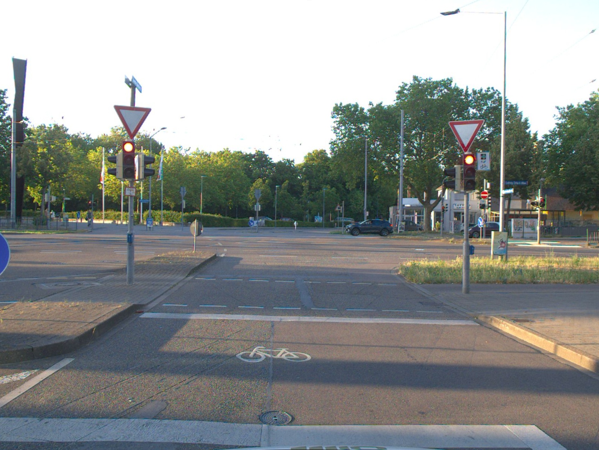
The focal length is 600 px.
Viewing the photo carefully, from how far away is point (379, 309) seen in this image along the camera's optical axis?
11417 mm

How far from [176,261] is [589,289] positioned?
38.9 feet

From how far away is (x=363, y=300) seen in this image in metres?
12.5

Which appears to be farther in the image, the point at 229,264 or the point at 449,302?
the point at 229,264

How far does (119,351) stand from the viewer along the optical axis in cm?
720

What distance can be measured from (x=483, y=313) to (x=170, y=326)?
217 inches

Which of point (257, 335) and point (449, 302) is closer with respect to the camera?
point (257, 335)

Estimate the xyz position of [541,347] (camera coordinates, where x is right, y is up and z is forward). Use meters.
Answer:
(3.21, -1.54, 7.97)

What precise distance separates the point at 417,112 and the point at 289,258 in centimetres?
4360

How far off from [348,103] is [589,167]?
25.8m

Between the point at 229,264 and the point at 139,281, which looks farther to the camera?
the point at 229,264

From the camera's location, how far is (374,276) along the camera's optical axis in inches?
707

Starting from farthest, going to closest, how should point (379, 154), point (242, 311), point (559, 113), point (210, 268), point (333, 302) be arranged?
1. point (559, 113)
2. point (379, 154)
3. point (210, 268)
4. point (333, 302)
5. point (242, 311)

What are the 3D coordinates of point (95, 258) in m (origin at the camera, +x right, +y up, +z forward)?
(-7.46, -1.18, 22.22)

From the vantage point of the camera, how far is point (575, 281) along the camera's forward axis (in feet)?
54.3

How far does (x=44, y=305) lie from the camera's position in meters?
9.84

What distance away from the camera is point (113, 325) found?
347 inches

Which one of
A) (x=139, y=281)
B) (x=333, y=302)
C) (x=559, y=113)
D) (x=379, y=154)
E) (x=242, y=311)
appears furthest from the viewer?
(x=559, y=113)

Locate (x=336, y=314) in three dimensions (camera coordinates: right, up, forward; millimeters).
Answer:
(651, -1497, 10589)

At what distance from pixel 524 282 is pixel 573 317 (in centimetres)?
688

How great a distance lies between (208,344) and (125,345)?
3.34ft

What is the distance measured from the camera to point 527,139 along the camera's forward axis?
58.8 m

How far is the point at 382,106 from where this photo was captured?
7567cm
